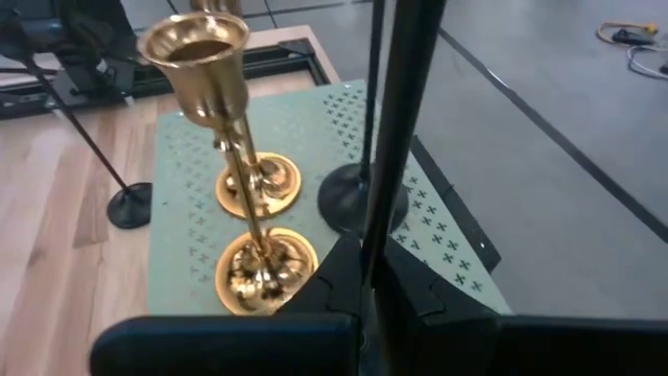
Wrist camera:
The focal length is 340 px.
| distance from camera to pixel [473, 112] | 1.88 meters |
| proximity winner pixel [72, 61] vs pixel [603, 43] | pixel [72, 61] |
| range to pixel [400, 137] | 0.06 meters |
